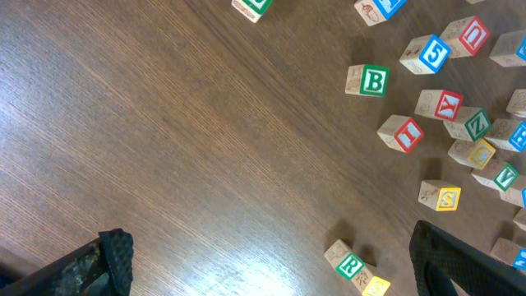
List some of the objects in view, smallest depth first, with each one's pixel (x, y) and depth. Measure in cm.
- wooden letter block: [362, 80]; 27.3 cm
- wooden letter block: [427, 54]; 28.1 cm
- wooden letter block: [466, 36]; 28.6 cm
- wooden letter block: [400, 133]; 29.6 cm
- wooden letter block: [434, 104]; 30.2 cm
- wooden letter block: [471, 123]; 31.3 cm
- wooden letter block: [477, 154]; 32.6 cm
- wooden letter block: [341, 257]; 32.7 cm
- wooden letter block: [437, 195]; 33.0 cm
- wooden letter block: [505, 134]; 33.6 cm
- wooden letter block: [497, 174]; 33.9 cm
- wooden letter block: [507, 252]; 39.0 cm

